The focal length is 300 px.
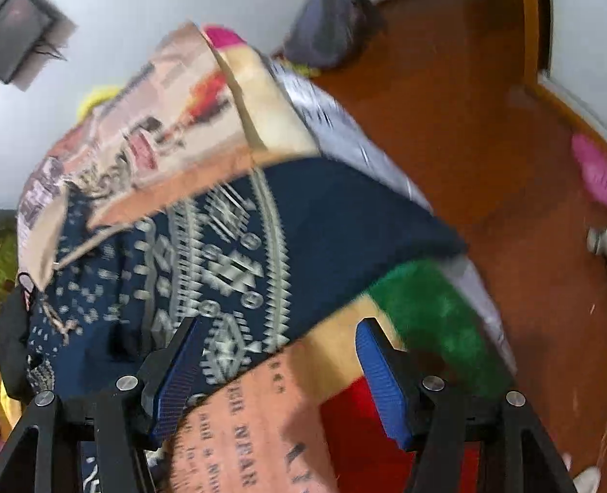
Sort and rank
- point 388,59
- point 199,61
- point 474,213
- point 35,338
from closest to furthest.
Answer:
point 35,338
point 199,61
point 474,213
point 388,59

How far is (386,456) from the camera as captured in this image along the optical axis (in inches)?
4.35

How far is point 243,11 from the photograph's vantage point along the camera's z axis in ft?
3.440

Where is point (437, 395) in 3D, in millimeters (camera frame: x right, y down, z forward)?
(36, 39, 66)

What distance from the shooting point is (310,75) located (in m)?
1.171

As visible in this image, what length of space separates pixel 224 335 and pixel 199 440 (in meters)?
0.069

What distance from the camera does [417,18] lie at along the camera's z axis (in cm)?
110.7

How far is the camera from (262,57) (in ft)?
1.772

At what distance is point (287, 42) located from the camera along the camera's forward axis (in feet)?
3.674

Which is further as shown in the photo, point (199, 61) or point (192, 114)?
point (199, 61)

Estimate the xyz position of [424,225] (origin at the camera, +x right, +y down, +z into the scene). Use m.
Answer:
(0.091, -0.016, 0.211)

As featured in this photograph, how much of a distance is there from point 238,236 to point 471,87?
3.567 feet

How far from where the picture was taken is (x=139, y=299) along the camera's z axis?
0.197 metres

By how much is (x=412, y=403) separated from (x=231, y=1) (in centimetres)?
150.6

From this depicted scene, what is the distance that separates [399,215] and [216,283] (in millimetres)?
140

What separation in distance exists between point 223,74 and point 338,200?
40.4 cm

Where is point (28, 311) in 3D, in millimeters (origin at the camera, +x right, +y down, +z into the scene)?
(-609, 147, 443)

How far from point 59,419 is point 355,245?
18.2 cm

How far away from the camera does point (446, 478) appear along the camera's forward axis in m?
0.040

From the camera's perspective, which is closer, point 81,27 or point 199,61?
point 199,61

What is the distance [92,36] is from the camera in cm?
81.3

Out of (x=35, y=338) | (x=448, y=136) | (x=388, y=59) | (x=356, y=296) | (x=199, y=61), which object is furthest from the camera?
(x=388, y=59)

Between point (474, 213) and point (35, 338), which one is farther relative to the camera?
point (474, 213)
